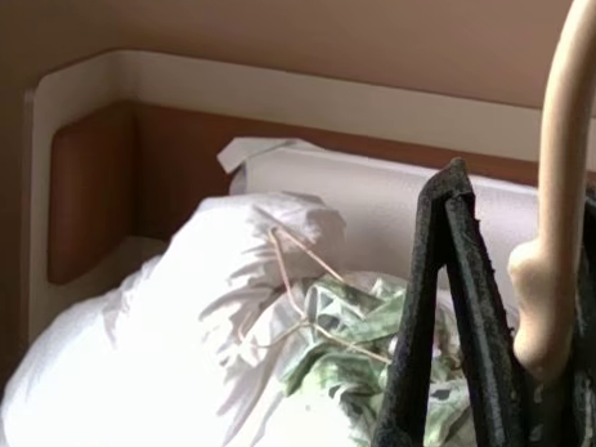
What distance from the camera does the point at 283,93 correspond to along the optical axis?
166.7 cm

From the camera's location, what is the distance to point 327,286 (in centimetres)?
111.7

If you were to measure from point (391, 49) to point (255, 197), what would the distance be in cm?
54.2

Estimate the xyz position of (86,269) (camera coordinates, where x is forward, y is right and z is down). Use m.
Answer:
(1.714, -0.397, 0.090)

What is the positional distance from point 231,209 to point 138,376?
27.2 cm

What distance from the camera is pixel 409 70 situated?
168.1 cm

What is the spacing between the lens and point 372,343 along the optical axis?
1.060 m

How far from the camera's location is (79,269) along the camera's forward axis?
1689mm

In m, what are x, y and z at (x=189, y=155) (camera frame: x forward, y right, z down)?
(1.760, -0.210, -0.139)

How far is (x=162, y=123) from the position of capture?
69.16 inches

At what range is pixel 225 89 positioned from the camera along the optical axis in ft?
5.582

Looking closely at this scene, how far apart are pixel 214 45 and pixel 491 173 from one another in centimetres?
63.7

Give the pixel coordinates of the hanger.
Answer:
(585, 28)

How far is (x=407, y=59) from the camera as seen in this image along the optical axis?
1676 millimetres

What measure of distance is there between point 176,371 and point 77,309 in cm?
41.2
